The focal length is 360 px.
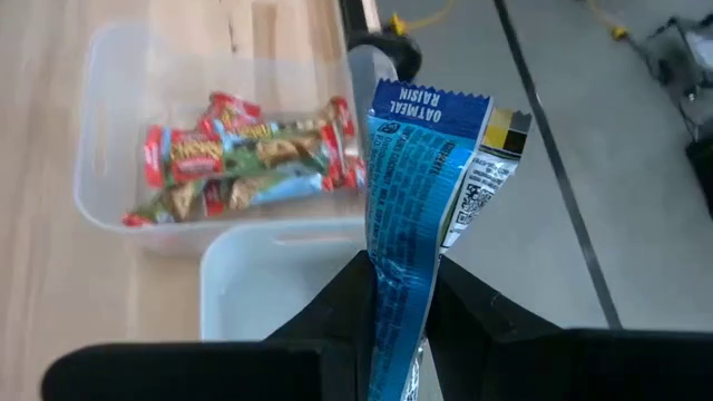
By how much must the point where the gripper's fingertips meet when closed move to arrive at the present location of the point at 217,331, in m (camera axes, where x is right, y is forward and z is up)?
(-0.104, 0.122, -0.065)

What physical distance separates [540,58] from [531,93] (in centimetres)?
26.3

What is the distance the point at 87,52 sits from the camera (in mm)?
289

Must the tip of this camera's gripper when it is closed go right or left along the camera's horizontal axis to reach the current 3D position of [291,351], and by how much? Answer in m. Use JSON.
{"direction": "left", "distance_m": 0.017}

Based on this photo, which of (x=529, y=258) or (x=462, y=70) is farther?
(x=462, y=70)

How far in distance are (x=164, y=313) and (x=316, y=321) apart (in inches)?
8.74

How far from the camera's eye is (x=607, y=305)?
4.501ft

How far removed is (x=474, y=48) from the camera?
1799mm

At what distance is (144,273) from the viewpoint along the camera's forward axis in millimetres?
245

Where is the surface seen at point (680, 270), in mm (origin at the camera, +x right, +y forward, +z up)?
(1401, 1577, -305)

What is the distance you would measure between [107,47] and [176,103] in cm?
7.4

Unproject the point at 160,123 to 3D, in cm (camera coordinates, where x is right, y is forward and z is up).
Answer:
(-16.2, 28.7, 6.2)

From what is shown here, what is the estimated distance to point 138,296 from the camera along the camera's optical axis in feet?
0.782

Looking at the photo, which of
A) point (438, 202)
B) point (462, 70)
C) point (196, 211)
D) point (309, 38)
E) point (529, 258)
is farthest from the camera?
point (462, 70)

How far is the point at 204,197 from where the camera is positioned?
25.1 cm

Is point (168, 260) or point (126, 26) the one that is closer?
point (168, 260)

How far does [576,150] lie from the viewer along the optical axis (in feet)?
5.516

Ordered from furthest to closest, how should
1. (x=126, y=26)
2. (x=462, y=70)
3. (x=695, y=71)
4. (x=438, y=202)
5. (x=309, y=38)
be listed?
(x=695, y=71), (x=462, y=70), (x=309, y=38), (x=126, y=26), (x=438, y=202)

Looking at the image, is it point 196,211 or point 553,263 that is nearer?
point 196,211

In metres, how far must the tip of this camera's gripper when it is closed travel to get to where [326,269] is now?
0.179

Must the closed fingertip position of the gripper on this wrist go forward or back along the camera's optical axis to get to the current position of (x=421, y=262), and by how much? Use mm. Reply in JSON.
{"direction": "back", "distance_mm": 26}

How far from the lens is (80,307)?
226mm

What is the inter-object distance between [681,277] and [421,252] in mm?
2046

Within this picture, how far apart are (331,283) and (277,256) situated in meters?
0.183

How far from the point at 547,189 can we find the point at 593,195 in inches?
9.88

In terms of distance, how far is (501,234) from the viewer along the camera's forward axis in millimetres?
1365

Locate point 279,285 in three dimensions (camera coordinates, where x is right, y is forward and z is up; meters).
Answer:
(-0.062, 0.267, -0.063)
